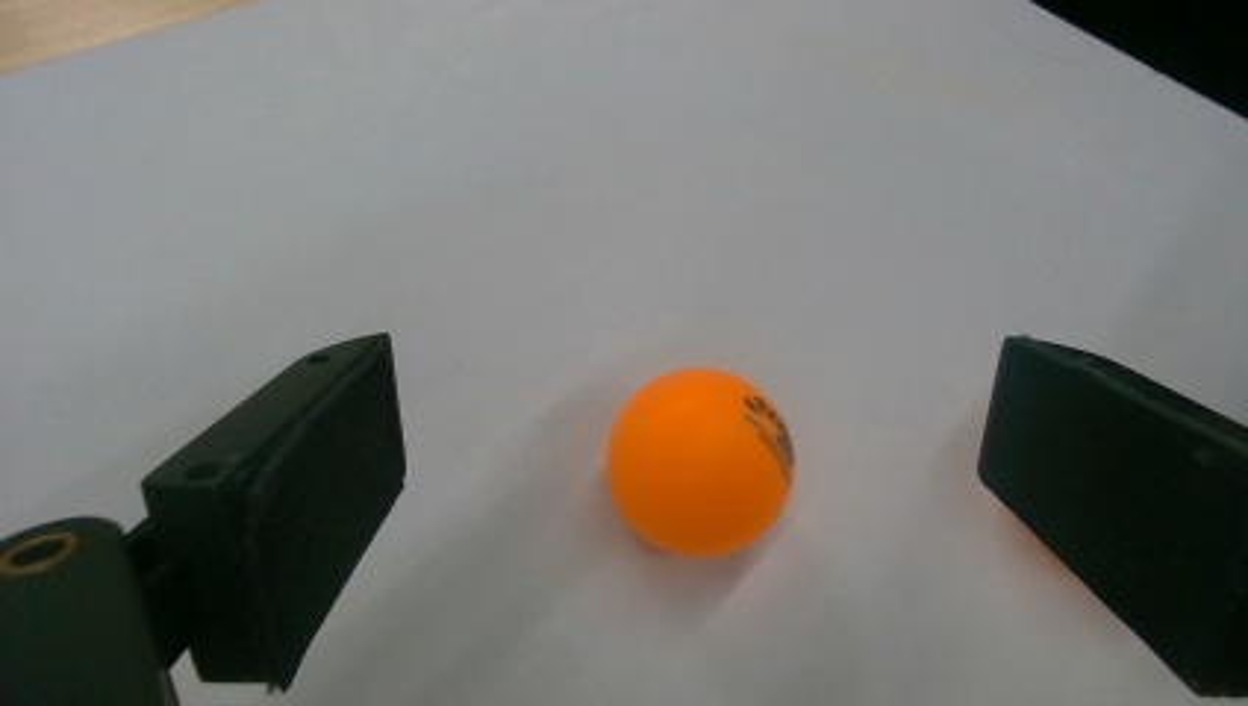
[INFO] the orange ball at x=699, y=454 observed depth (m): 0.12
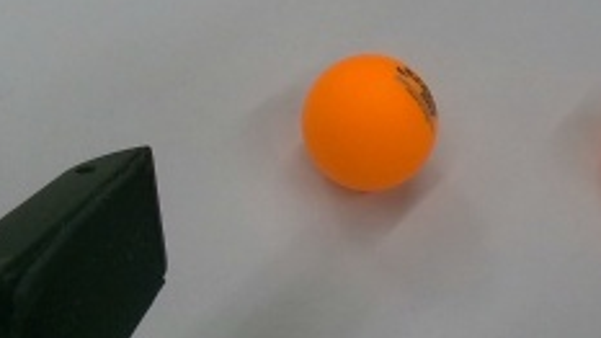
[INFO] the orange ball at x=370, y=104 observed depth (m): 0.15
